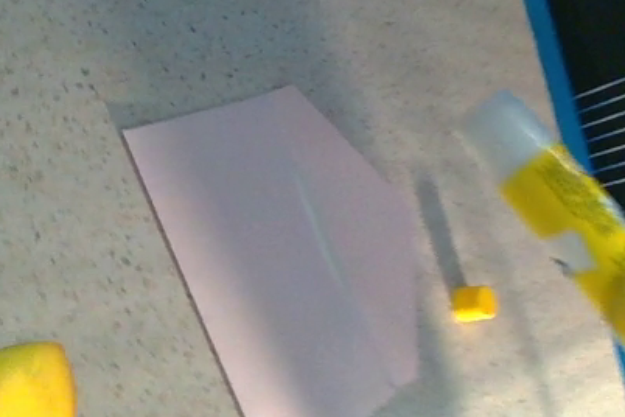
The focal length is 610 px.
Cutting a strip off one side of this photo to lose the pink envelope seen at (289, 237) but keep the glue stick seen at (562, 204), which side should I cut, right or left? left
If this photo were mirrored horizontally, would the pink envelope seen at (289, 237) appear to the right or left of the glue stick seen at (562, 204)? right
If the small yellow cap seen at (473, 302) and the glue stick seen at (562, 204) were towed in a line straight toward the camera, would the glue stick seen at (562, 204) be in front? yes
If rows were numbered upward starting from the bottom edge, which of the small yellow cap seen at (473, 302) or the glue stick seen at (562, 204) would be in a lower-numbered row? the small yellow cap
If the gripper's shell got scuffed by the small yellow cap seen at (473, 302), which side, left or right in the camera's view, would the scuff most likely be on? right
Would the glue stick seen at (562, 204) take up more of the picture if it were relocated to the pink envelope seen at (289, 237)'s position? no
